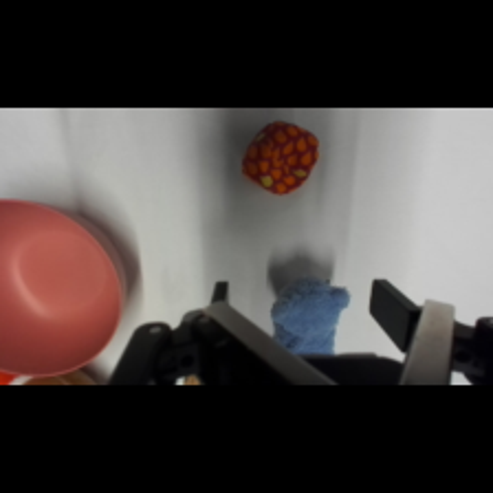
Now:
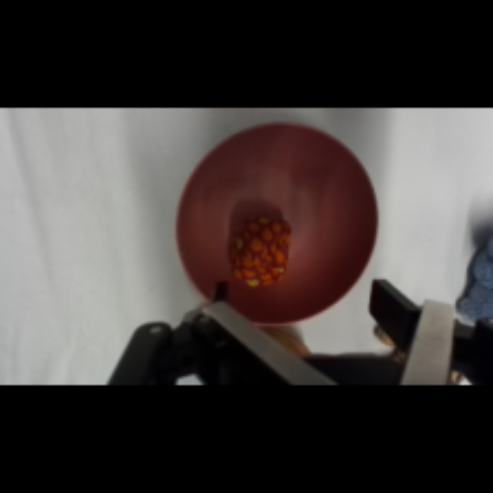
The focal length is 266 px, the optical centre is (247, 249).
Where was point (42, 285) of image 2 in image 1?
out of view
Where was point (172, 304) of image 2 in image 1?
out of view
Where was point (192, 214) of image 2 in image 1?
out of view
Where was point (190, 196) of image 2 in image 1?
out of view
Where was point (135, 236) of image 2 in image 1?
out of view
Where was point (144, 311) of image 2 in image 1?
out of view
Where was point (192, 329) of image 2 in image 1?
on the gripper
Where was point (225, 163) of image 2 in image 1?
out of view
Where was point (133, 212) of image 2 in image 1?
out of view
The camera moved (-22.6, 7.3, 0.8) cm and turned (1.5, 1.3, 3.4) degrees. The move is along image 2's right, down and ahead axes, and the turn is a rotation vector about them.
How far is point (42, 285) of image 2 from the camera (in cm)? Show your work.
In image 1: out of view, so can't triangulate
Estimated depth ≈ 27.1 cm
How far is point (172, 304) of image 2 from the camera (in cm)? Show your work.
In image 1: out of view, so can't triangulate
Estimated depth ≈ 28.9 cm
